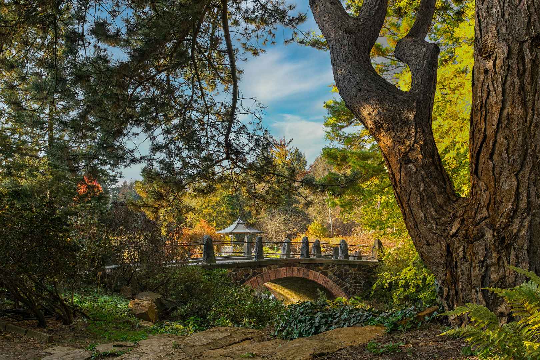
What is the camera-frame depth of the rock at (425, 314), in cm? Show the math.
Edges: (416, 320), (438, 306)
Actual size parallel to the image plane ≈ 25.3 cm
Size in the image = √((438 - 416)² + (320 - 306)²) = 26 px
Focal length ≈ 340 px
Depth = focal length · actual size / size in the image = 340 · 25.3 / 26 = 330.8 cm
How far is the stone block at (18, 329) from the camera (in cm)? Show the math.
Edges: (5, 326), (26, 332)
Actual size parallel to the image plane ≈ 28.7 cm
Size in the image = √((26 - 5)² + (332 - 326)²) = 22 px
Depth = focal length · actual size / size in the image = 340 · 28.7 / 22 = 443.5 cm
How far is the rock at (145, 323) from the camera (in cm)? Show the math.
Edges: (136, 321), (153, 325)
Actual size parallel to the image plane ≈ 33.0 cm
Size in the image = √((153 - 136)² + (325 - 321)²) = 17 px
Depth = focal length · actual size / size in the image = 340 · 33.0 / 17 = 660.0 cm
